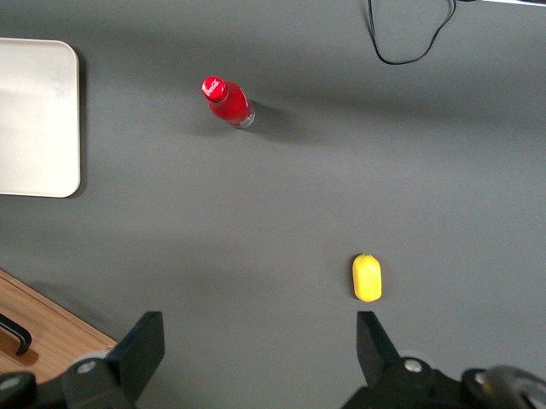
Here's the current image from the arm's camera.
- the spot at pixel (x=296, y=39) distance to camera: 55cm.
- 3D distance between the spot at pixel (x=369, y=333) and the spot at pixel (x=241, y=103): 39cm.
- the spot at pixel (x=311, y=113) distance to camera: 57cm.
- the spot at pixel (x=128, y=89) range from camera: 57cm.
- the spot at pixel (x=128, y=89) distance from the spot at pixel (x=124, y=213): 21cm.
